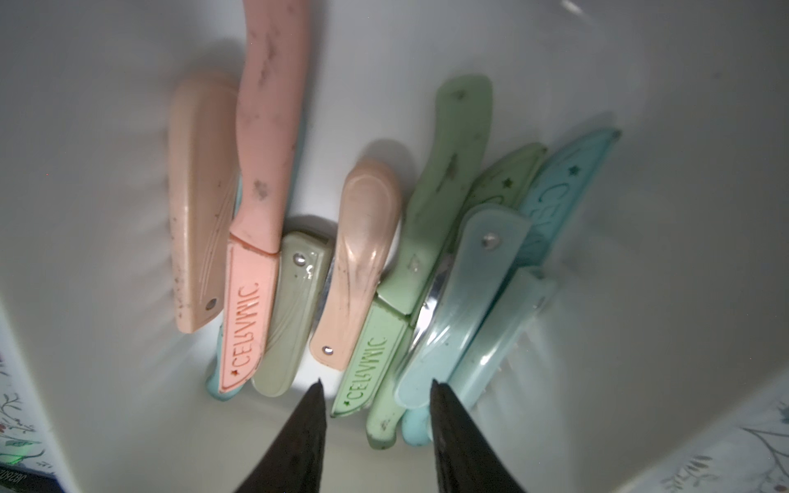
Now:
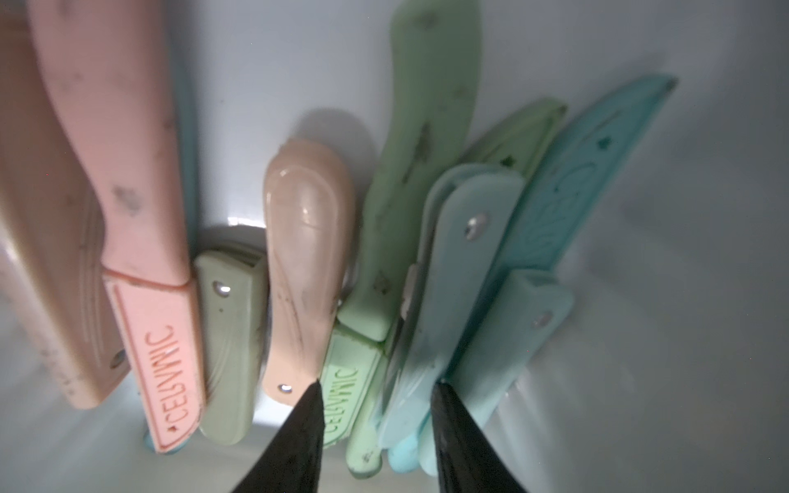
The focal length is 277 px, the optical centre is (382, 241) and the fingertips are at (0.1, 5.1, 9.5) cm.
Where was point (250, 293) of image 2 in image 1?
[320, 264]
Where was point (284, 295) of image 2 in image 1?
[343, 267]
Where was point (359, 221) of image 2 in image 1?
[404, 216]
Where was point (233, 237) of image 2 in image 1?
[307, 224]
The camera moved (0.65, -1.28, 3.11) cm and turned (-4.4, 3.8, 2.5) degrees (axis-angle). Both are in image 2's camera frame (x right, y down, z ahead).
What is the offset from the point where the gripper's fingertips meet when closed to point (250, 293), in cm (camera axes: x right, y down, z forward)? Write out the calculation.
Same point in image 1: (320, 264)
Lens distortion: small
With the camera's turn undone = (320, 264) rotated by (4.4, -3.8, -2.5) degrees = (301, 246)
Parallax in x = 301 − 250 = 51 px
Pixels from centre = 301 − 382 = -81 px
Depth = (focal length × move right − pixels from centre × move ahead) / parallax = (277 × 0.65 − (-81) × 3.11) / 51 = (180.05 − (-251.91)) / 51 = 431.96 / 51 = 8.5 cm
Right of the camera = (x − centre x) × depth / focal length = (250 − 382) × 8.5 / 277 = -4.1 cm
Down from the camera = (y − centre y) × depth / focal length = (293 − 241) × 8.5 / 277 = 1.6 cm
From the fingertips = (right, down, depth) − fingertips = (-4.1, 1.6, 8.5) − (0.1, 5.1, 9.5) = (-4.2, -3.5, -1.0) cm
Would closing now pinch that exact spot? no
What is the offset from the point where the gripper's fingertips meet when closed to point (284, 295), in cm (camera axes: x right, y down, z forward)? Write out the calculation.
Same point in image 1: (343, 267)
Lens distortion: small
With the camera's turn undone = (343, 267) rotated by (4.4, -3.8, -2.5) degrees = (325, 248)
Parallax in y = 248 − 295 = -47 px
Pixels from centre = 248 − 241 = 7 px
Depth = (focal length × move down − pixels from centre × move ahead) / parallax = (277 × (-1.28) − 7 × 3.11) / (-47) = (-354.56 − 21.77) / (-47) = -376.33 / (-47) = 8.0 cm
Right of the camera ≈ -2.8 cm
Down from the camera ≈ 1.4 cm
From the fingertips = (right, down, depth) − fingertips = (-2.8, 1.4, 8.0) − (0.1, 5.1, 9.5) = (-2.9, -3.7, -1.5) cm
Would closing now pinch that exact spot? no
